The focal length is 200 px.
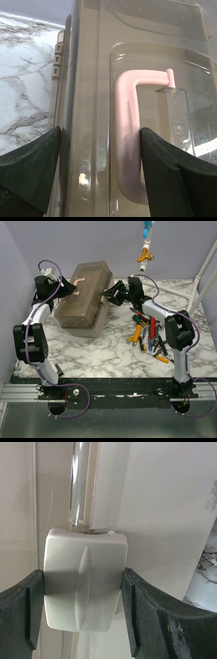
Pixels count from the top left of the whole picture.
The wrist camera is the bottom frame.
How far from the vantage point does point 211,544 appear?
0.753 feet

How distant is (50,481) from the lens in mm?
129

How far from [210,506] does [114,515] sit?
0.070 meters

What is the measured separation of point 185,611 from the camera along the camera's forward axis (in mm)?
69

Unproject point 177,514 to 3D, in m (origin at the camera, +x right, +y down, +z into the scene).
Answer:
(0.050, -0.026, 0.146)

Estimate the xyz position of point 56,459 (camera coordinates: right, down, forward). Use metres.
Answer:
(-0.034, -0.059, 0.123)

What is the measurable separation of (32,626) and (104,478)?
0.326 feet

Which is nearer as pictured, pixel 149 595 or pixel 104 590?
pixel 149 595

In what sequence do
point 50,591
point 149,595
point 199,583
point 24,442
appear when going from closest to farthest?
point 149,595 → point 24,442 → point 50,591 → point 199,583

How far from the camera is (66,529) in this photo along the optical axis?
0.138 metres

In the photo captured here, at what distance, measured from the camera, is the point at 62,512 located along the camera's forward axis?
0.135m

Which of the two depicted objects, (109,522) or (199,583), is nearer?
(109,522)

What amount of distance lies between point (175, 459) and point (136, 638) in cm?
11.3

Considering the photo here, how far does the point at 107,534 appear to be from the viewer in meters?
0.136

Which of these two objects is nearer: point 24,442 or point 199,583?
point 24,442

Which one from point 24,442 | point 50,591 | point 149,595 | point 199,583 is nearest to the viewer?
point 149,595

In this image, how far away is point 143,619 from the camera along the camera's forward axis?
0.085 metres

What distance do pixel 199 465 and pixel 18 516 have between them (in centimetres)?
13.0

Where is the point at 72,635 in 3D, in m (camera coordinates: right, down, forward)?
(-0.033, 0.079, 0.178)

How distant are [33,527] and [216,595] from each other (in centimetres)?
21.3

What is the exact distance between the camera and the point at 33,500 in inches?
5.20

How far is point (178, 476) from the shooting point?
0.137 meters

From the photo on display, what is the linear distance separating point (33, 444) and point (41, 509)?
0.041m
